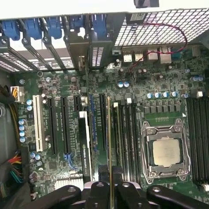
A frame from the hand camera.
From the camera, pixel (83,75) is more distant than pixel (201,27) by 0.069 metres.
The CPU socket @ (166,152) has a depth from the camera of 0.278 metres.
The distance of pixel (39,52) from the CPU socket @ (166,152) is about 0.237 metres.
